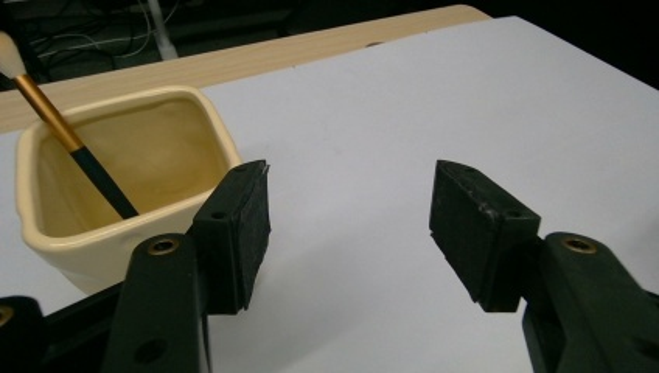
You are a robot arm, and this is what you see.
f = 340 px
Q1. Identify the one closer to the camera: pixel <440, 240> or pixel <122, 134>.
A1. Pixel <440, 240>.

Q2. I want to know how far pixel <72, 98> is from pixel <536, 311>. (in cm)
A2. Approx. 43.5 centimetres.

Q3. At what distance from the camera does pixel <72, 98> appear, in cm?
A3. Approx. 34.9 centimetres.

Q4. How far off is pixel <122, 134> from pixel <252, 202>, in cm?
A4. Approx. 12.8 centimetres.

